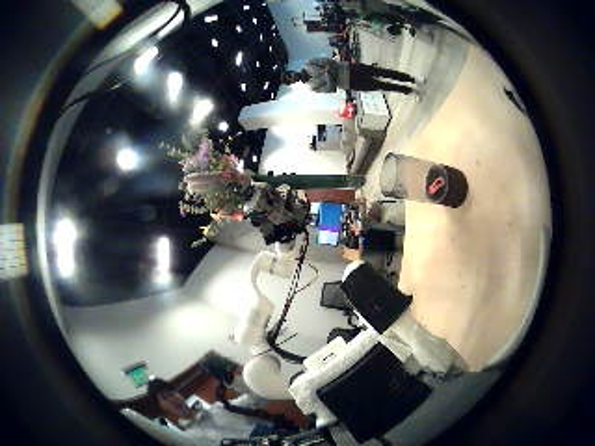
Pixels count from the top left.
Input: How far does point column 326, row 268 lie from the point of view of this shot?
Output: 2.54 meters.
Input: how far is it point column 337, row 136 to point column 370, row 249
Output: 3.64 meters.
Input: point column 408, row 261 vs point column 235, row 257, which is further away
Output: Point column 235, row 257.
Input: Depth to point column 337, row 136, please.
Output: 3.96 meters.
